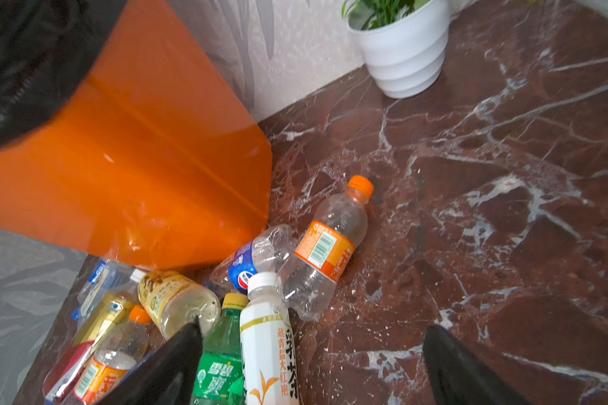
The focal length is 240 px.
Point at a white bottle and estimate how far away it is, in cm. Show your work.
Location: (267, 338)
Opposite edges: (241, 343), (293, 339)
Size in the image = √((293 − 241)² + (343 − 339)²) = 52 px
Actual size ≈ 5.1 cm
Depth = focal length × actual size / size in the image = 240 × 5.1 / 52 = 23.5 cm
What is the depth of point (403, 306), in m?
0.237
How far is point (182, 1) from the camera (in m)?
0.419
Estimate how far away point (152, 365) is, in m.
0.071
